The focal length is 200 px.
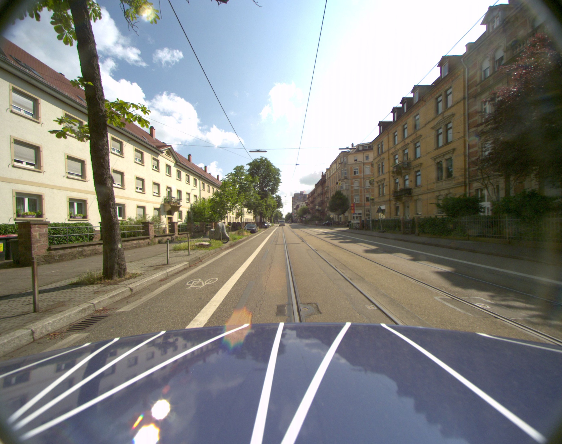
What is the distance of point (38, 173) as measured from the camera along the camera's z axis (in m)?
12.0

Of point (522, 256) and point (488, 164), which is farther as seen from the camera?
point (488, 164)

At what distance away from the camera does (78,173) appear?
14.6 meters

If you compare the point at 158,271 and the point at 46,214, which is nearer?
the point at 158,271

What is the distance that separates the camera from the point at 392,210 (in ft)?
101

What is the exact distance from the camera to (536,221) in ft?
28.5

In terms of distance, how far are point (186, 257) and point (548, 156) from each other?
48.1 ft

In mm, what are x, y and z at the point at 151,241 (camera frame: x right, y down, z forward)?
(-8608, 1160, 13043)

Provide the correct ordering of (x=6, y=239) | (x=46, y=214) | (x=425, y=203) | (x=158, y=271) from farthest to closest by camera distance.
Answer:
1. (x=425, y=203)
2. (x=46, y=214)
3. (x=6, y=239)
4. (x=158, y=271)

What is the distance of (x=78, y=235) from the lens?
9.05 metres

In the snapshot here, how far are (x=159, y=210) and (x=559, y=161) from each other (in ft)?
97.5

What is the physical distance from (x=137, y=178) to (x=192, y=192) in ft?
40.4

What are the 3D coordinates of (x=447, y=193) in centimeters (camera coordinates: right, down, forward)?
(1706, -317, 2041)

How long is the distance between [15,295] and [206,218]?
27534 millimetres

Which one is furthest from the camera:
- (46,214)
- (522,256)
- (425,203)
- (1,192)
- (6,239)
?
(425,203)

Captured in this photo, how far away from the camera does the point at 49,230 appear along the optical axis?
801 centimetres

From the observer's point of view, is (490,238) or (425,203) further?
(425,203)

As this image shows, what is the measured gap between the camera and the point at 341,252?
393 inches

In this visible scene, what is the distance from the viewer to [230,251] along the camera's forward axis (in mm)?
12051

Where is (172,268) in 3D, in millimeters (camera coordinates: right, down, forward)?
(-4115, 1646, 7421)

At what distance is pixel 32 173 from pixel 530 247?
26.5 meters

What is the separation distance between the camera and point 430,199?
22621 millimetres

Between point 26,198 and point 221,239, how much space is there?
37.0 feet
